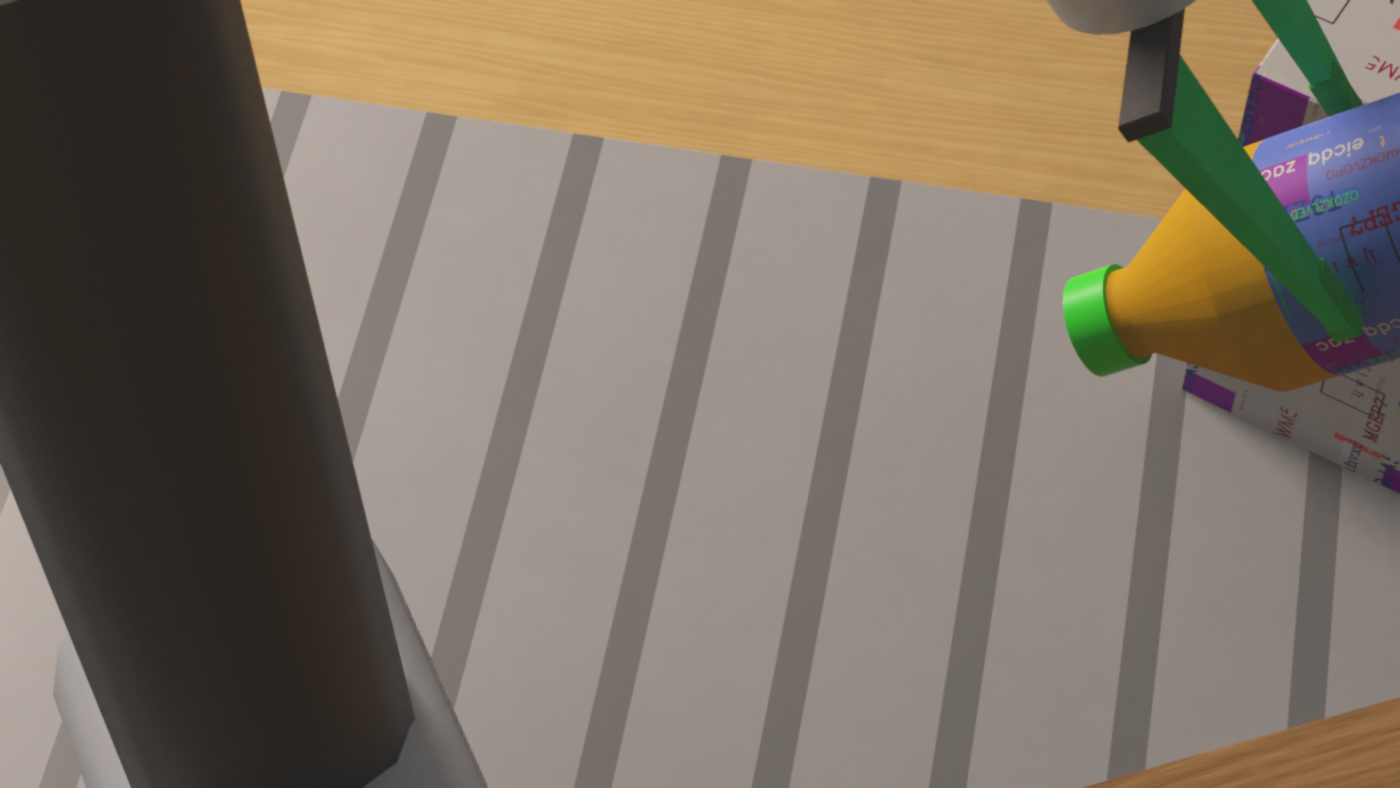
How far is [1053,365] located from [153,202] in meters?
0.563

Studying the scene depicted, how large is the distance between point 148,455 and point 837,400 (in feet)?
1.550

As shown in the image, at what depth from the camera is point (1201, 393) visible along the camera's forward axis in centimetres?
112.0

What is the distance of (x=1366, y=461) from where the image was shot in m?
1.097

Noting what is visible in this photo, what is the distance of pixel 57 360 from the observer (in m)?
0.649

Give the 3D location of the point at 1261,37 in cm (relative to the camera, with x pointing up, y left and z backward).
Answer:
(23.1, -36.4, -208.1)

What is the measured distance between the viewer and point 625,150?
118.9cm

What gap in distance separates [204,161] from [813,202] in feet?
1.870

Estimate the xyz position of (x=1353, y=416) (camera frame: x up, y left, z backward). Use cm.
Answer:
(-0.8, -22.1, -108.4)

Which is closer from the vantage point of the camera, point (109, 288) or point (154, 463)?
point (109, 288)

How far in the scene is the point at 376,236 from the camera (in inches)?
45.75

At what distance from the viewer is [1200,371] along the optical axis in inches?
43.78

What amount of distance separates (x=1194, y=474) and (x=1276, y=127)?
5.84 inches

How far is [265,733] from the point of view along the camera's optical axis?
0.776 metres

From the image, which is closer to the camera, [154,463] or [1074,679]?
[154,463]

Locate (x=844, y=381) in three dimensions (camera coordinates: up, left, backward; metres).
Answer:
(0.004, -0.051, -1.126)

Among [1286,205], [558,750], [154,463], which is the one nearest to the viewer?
[154,463]

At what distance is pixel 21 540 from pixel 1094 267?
0.391 metres

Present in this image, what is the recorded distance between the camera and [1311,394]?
1.088 meters

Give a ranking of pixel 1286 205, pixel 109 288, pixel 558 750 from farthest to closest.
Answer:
pixel 558 750 > pixel 1286 205 > pixel 109 288

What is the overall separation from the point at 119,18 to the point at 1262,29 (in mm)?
1587

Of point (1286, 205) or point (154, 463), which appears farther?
point (1286, 205)

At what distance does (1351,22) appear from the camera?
3.310 ft
